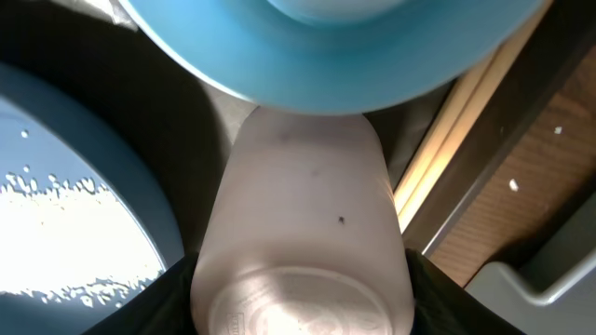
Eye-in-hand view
Query: Can you tell me whether the surface at x=122, y=78 or the surface at x=53, y=234 is closer to the camera?
Result: the surface at x=122, y=78
Query: how far away is the surface at x=47, y=190 from the camera in this shot
Result: 6.4 inches
Query: Quick sanity check: the surface at x=509, y=60 more than 3.2 inches out from the camera?
Result: yes
Query: What's the z-distance of the surface at x=567, y=154 from the camera?
Result: 5.4 inches
